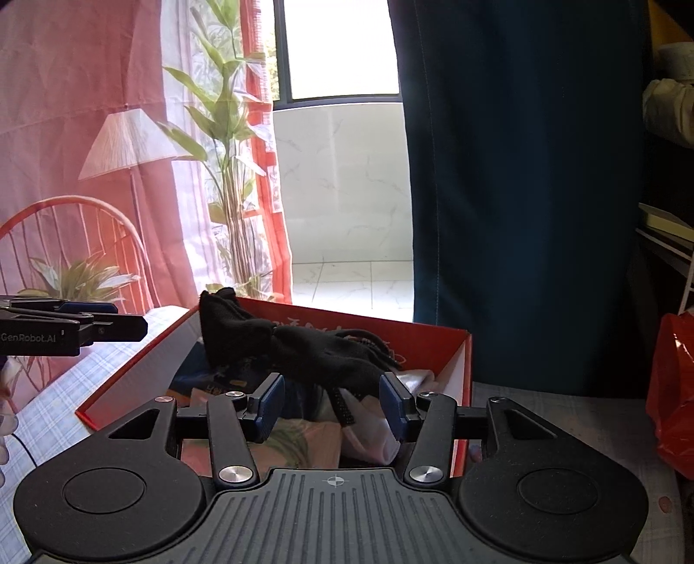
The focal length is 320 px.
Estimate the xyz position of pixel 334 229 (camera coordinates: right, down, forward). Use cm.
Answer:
(2.1, -46.6, 200.7)

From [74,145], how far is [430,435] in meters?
0.656

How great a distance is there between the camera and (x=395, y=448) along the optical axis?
0.743 feet

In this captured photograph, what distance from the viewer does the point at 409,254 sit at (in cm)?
200.6

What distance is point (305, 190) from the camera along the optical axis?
1.918 meters

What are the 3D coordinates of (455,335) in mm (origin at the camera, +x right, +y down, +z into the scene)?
(118, 29, 291)

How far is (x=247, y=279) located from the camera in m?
0.921

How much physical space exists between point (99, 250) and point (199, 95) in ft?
1.406

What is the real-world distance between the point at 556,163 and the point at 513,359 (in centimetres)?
25.8

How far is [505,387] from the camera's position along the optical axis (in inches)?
15.73

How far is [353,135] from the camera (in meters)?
1.708

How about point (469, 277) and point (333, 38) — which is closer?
point (469, 277)

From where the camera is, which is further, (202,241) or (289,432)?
(202,241)

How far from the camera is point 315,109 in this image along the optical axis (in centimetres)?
167.3

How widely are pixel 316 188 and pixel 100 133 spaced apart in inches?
61.25

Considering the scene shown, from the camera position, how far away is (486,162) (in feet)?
0.963

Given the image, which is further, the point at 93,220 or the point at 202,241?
the point at 202,241

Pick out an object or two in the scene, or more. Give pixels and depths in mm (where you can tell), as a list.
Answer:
- white sock (382, 434)
- pale flowered cloth (295, 438): 232 mm
